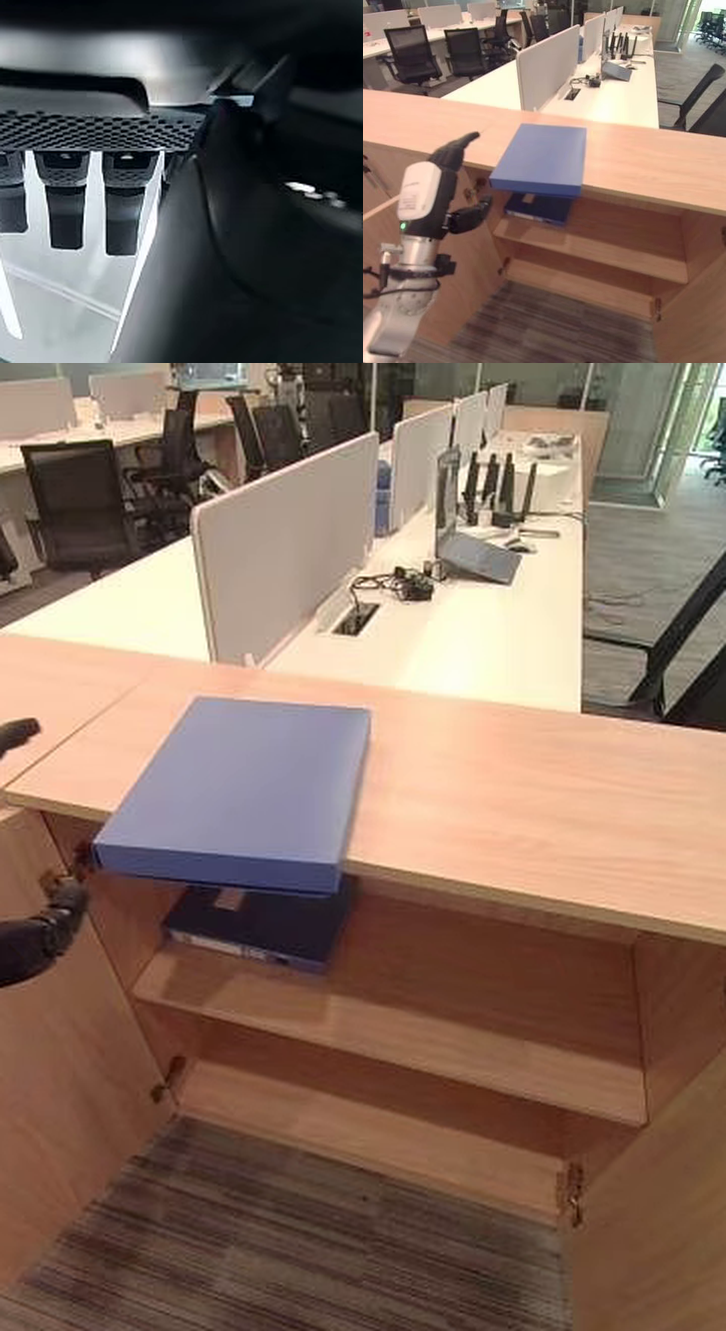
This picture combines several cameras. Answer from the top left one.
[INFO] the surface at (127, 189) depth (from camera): 15cm
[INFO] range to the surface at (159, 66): 6cm
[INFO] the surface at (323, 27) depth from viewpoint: 5cm
